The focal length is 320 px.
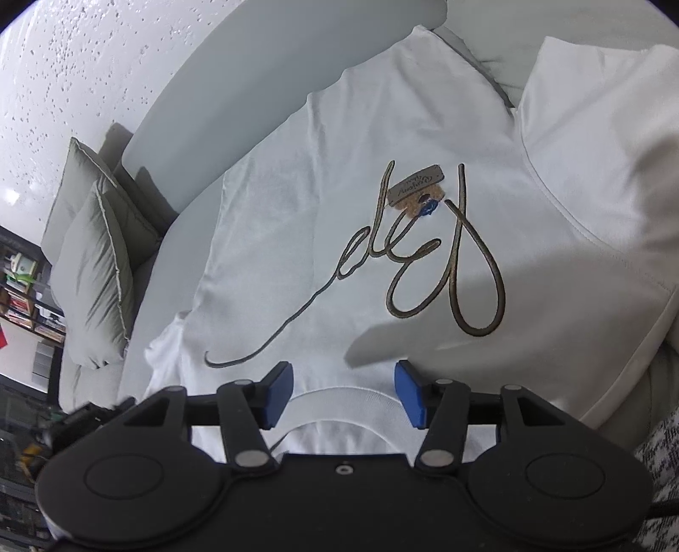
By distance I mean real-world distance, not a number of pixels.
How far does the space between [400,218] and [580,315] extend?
5.28 inches

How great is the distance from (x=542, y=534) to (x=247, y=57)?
624mm

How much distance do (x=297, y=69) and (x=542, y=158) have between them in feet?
1.425

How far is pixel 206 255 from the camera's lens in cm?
44.1

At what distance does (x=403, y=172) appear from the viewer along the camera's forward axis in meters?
0.238

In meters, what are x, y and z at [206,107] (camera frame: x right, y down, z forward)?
(-0.277, -0.368, 0.495)

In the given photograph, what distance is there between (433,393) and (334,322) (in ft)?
0.373

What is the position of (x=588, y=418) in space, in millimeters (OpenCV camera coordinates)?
(98, 50, 94)

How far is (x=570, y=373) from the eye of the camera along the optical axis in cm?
10.7

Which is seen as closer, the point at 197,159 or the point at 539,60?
the point at 539,60

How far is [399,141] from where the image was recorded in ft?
0.856

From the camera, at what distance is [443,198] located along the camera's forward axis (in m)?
0.196

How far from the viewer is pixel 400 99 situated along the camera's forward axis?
11.51 inches

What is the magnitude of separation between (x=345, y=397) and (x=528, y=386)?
0.095 m

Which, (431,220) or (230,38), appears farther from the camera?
(230,38)

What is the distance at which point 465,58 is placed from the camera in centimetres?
26.9

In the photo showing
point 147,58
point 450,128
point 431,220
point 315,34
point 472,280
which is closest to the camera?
point 472,280

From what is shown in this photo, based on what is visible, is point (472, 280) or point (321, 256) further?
point (321, 256)

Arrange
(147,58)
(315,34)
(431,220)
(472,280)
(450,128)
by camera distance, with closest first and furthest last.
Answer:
(472,280) < (431,220) < (450,128) < (315,34) < (147,58)

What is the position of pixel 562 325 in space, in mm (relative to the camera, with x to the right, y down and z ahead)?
(96, 14, 118)

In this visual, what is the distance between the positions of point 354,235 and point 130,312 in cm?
67.9

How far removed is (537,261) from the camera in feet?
0.455

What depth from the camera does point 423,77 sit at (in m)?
0.289
